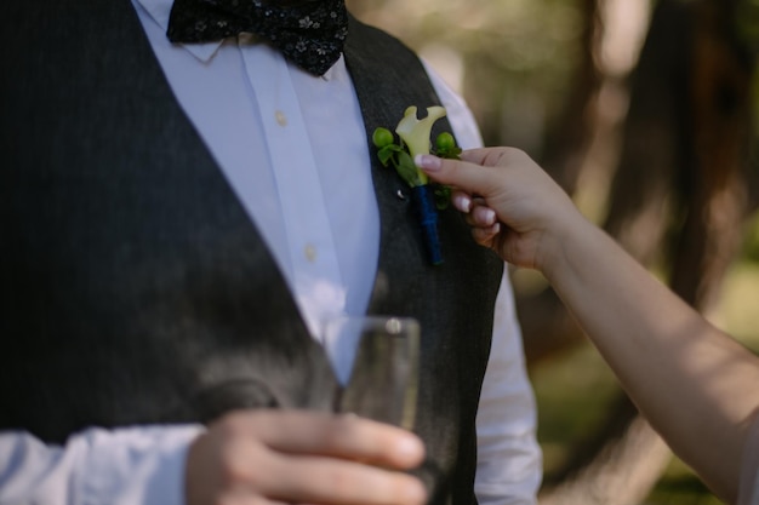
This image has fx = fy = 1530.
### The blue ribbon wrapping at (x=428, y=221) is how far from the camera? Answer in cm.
100.1 centimetres.

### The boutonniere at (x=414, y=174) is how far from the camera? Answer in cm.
101.1 centimetres.

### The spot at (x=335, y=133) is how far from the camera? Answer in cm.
102.1 centimetres.

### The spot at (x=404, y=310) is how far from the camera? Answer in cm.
97.9 centimetres.

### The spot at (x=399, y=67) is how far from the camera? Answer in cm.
112.7 centimetres.

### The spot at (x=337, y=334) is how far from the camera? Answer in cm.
81.3 centimetres.

